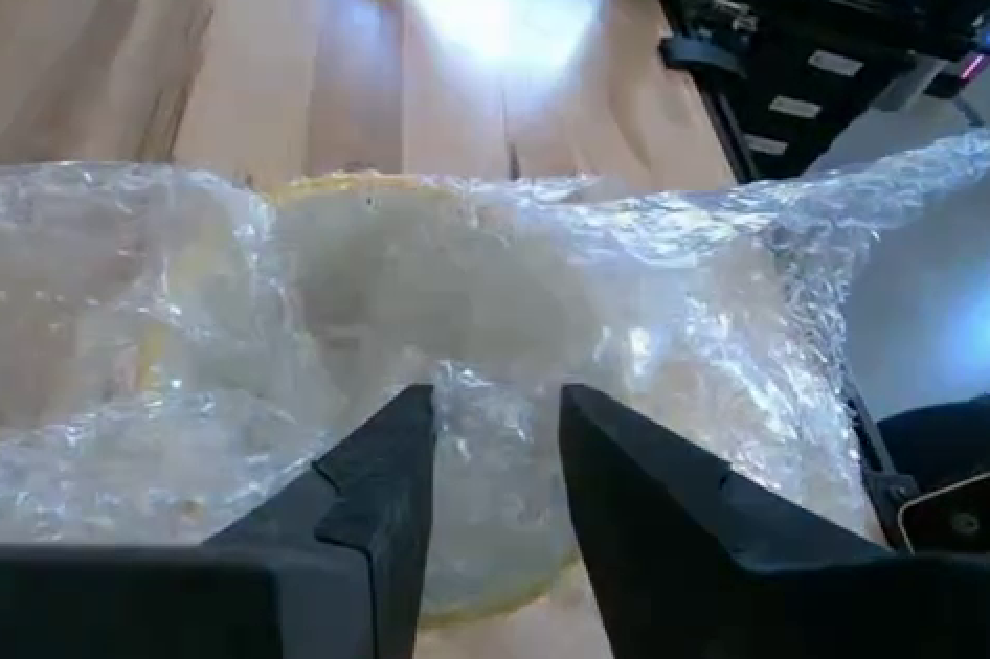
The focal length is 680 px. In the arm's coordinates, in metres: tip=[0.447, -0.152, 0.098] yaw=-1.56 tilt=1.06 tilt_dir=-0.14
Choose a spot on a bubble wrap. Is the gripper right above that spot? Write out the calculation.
Bubble wrap: at (88, 348)
Spot straight below the gripper: (368, 605)
Error right in the picture ≈ -0.089 m
Error up in the picture ≈ 0.062 m
Picture right, in the arm's axes = (cos(yaw), sin(yaw)) = (cos(-1.56), sin(-1.56)) = (0.011, -1.000)
Picture up, in the arm's axes = (-sin(yaw), cos(yaw)) = (1.000, 0.011)
Move = error right · picture right + error up · picture up = -0.089 · (0.011, -1.000) + 0.062 · (1.000, 0.011) = (0.061, 0.090) m
Target = tip + move = (0.447, -0.152) + (0.061, 0.090) = (0.508, -0.062) m
Distance to move = √(0.061² + 0.090²) = 0.109 m
Lined up (within 0.02 m)? 0.109 ≥ 0.02, so no
